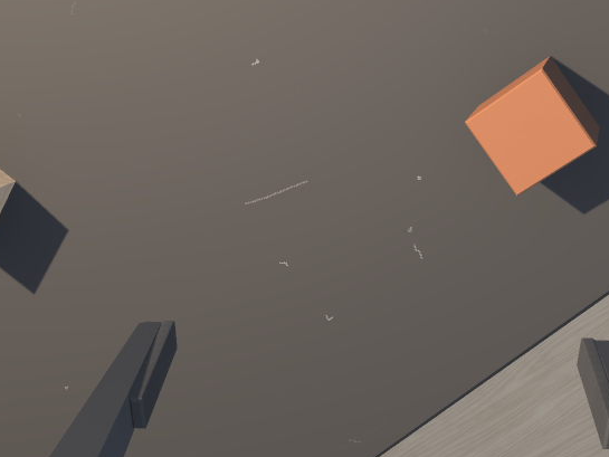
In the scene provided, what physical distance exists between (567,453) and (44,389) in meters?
0.900

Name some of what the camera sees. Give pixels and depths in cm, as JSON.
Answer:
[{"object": "cube", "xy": [534, 126], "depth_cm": 30.1}]

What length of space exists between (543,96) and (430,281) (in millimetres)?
105

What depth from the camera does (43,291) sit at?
1.466 feet

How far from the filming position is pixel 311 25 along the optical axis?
1.156 ft

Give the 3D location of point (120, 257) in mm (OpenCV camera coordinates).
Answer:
(-90, 14, 423)

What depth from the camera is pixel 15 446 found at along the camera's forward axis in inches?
19.31

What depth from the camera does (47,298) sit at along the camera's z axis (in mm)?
448

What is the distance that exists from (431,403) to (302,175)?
0.394ft

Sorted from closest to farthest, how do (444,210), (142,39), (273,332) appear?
(444,210) < (142,39) < (273,332)

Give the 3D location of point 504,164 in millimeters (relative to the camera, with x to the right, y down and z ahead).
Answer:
(73, -23, 309)

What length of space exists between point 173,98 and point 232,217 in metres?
0.059

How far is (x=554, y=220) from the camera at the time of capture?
34.3cm

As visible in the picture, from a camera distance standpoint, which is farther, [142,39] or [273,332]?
[273,332]

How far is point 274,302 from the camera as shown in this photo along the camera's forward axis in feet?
1.316

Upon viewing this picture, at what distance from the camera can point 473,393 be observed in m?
1.197

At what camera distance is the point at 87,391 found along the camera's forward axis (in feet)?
1.505

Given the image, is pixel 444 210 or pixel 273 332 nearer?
pixel 444 210
